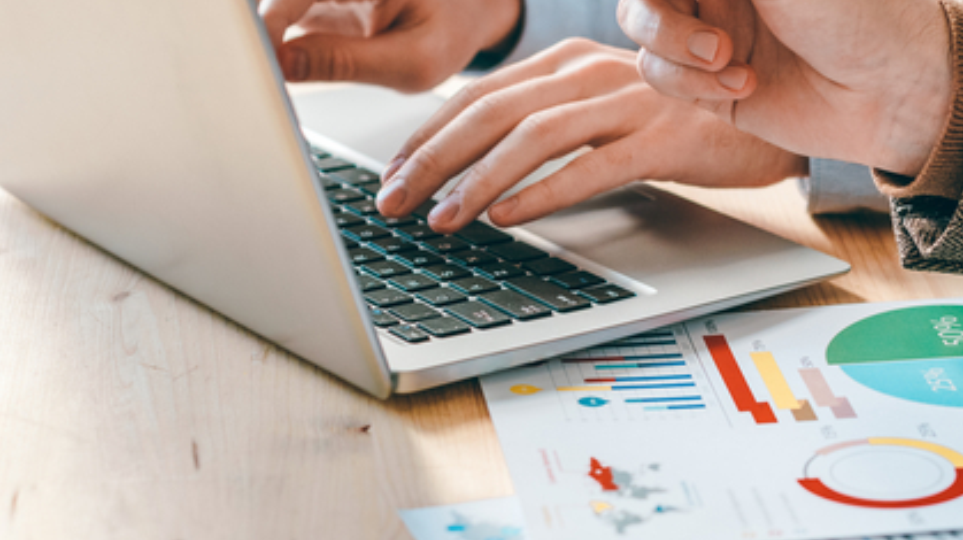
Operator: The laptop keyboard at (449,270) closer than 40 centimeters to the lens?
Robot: nope
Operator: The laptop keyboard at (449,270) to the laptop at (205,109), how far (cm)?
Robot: 14.4
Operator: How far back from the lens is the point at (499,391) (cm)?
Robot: 78.7
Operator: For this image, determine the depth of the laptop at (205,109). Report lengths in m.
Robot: 0.736
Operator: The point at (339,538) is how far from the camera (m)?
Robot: 0.709
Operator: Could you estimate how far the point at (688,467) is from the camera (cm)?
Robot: 74.0
